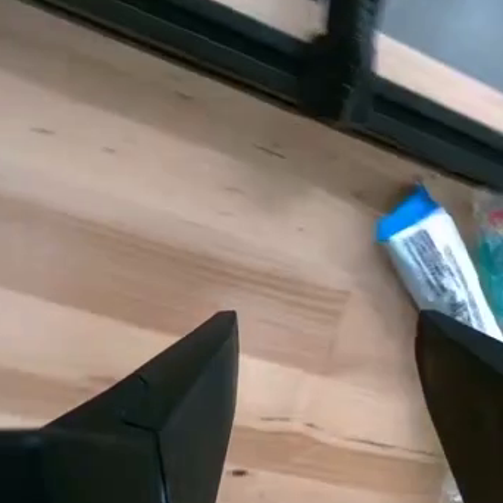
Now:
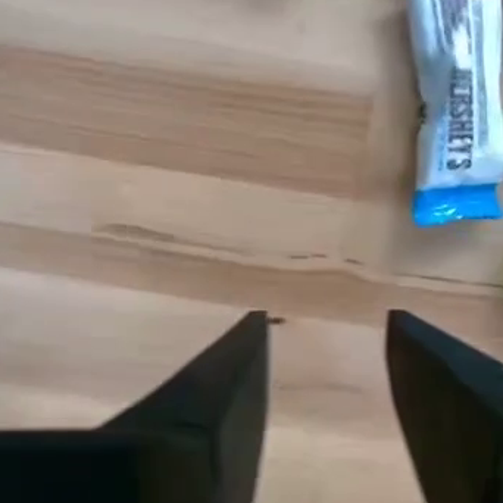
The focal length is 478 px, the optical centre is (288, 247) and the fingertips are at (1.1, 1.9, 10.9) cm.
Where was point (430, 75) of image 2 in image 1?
[428, 303]
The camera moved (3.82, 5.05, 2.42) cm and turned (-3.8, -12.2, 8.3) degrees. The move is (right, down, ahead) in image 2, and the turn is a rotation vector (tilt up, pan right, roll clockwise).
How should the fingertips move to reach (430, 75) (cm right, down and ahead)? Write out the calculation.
Same point in image 1: (428, 303)
Lens distortion: small
Without the rotation = (428, 303) rotated by (3.8, 12.2, -8.3) degrees = (552, 244)
Parallax in y = 244 - 75 = 169 px
Pixels from centre = 244 - 247 = -3 px
Depth = (focal length · move down - pixels from centre · move ahead) / parallax = (478 · 5.05 - (-3) · 2.42) / 169 = (2413.9 - (-7.26)) / 169 = 2421.16 / 169 = 14.3 cm
Right of the camera = (x - centre x) · depth / focal length = (430 - 288) · 14.3 / 478 = 4.2 cm
Down from the camera = (y - centre y) · depth / focal length = (75 - 247) · 14.3 / 478 = -5.1 cm
Offset = (right, down, depth) - fingertips = (4.2, -5.1, 14.3) - (1.1, 1.9, 10.9) = (3.1, -7.0, 3.4) cm
Between the fingers? no
